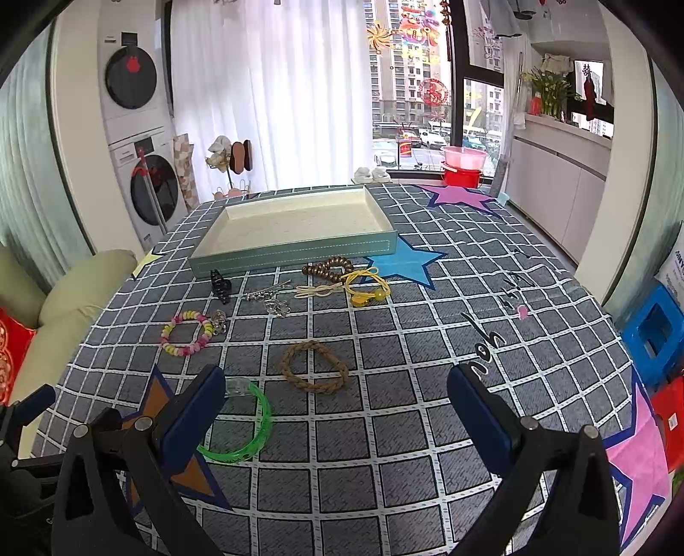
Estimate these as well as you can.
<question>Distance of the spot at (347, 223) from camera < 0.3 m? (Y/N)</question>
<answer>N</answer>
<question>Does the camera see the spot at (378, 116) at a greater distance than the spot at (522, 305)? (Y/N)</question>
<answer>Y</answer>
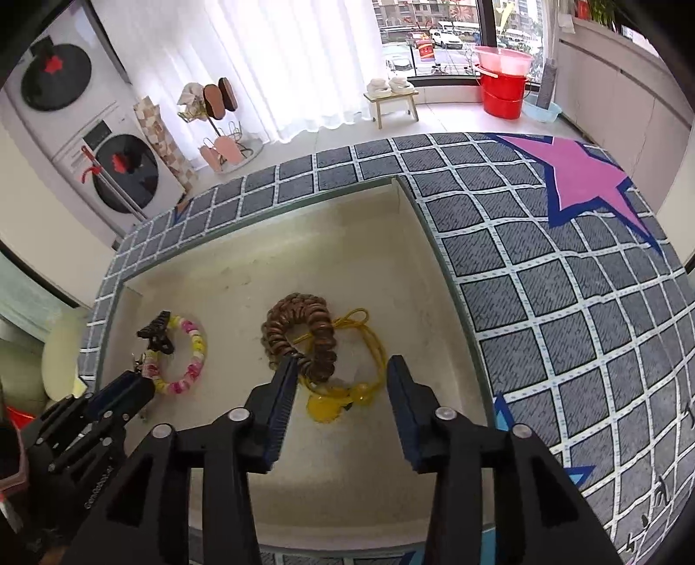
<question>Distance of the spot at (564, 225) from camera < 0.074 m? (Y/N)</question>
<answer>N</answer>
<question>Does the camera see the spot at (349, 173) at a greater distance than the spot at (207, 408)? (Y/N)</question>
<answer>Y</answer>
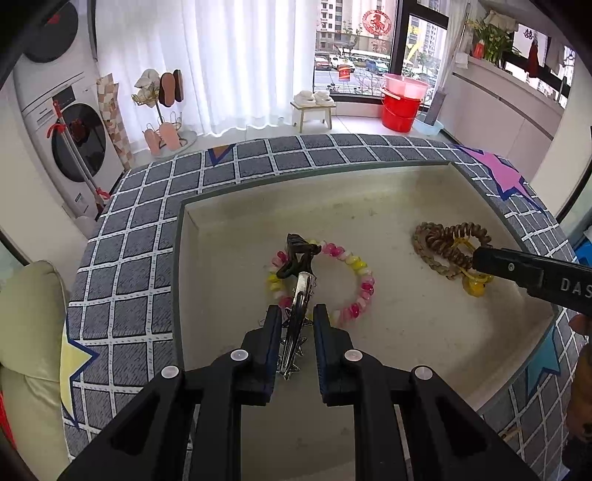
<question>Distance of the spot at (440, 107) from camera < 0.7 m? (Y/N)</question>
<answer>N</answer>
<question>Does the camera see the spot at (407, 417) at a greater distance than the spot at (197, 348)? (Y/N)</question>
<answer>N</answer>
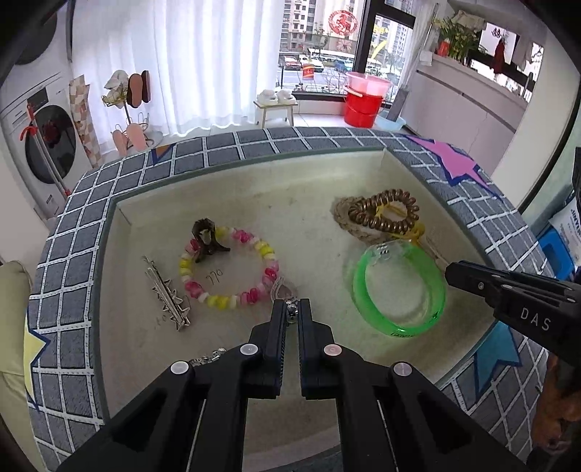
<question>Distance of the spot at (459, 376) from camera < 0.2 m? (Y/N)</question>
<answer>Y</answer>
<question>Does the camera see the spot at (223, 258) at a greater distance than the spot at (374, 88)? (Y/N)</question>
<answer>N</answer>
